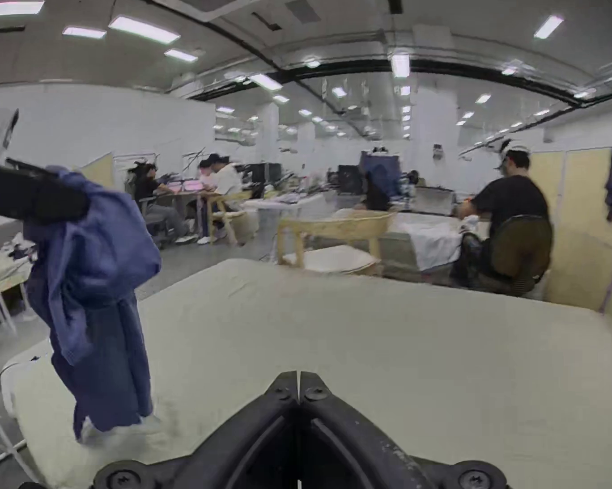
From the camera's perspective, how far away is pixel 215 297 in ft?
2.875

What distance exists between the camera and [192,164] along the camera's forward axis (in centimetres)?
502.8

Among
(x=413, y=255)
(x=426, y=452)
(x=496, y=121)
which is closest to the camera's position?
(x=426, y=452)

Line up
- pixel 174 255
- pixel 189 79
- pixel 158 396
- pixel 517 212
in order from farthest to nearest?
pixel 189 79 > pixel 174 255 > pixel 517 212 > pixel 158 396

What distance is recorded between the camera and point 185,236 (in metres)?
3.515

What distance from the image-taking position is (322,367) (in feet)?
1.767

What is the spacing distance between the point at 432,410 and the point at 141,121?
6.084 metres

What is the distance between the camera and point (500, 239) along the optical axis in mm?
1113

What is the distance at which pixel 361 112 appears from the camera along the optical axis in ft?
21.475

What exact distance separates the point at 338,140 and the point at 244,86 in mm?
3204

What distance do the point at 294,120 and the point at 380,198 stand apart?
5.512 metres

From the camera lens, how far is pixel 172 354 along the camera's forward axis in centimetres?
55.5

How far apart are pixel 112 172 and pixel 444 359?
362.6cm

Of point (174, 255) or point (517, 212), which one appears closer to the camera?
point (517, 212)

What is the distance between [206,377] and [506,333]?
86.3cm

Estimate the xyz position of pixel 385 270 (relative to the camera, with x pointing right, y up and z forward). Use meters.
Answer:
(0.651, -0.207, 1.997)

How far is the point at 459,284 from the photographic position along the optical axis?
5.644 feet

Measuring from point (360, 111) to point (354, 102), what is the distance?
1.052 feet

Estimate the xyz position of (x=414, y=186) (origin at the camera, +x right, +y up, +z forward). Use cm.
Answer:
(251.6, 139.5, 553.1)

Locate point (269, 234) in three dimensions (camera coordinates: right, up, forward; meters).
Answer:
(-0.568, 0.160, 3.936)

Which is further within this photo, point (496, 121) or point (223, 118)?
point (223, 118)

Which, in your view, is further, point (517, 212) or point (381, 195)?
point (381, 195)

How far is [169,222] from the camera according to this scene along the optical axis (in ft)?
11.030
